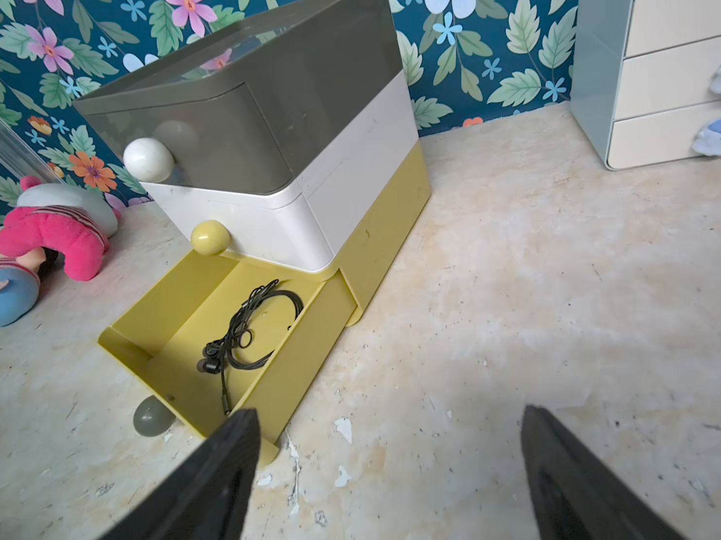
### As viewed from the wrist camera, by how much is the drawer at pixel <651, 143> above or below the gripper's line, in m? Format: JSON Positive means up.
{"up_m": 0.021}

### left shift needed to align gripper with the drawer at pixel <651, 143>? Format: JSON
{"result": false}

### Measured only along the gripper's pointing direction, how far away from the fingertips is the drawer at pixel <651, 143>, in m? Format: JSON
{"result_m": 0.273}

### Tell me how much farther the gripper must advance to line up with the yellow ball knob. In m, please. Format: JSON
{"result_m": 0.176}

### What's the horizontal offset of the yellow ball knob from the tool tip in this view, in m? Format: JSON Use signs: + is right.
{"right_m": -0.141}

